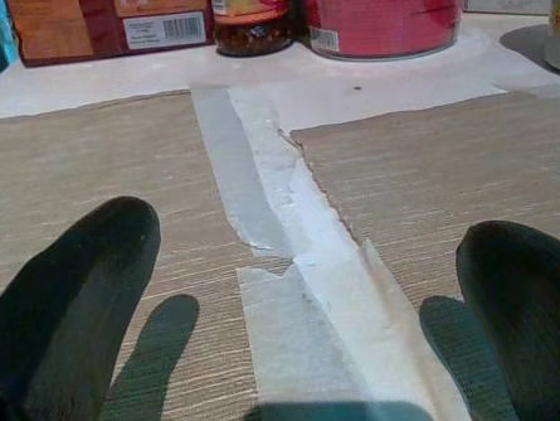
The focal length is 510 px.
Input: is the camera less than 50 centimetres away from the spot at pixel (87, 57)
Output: yes
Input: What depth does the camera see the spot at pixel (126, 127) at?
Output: about 27.5 centimetres
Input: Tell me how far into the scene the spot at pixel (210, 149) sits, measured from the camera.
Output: about 24.0 centimetres
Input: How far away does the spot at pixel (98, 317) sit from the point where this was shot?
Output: about 7.8 centimetres
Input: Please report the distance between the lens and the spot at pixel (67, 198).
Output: about 21.2 centimetres
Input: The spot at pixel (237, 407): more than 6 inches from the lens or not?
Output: no
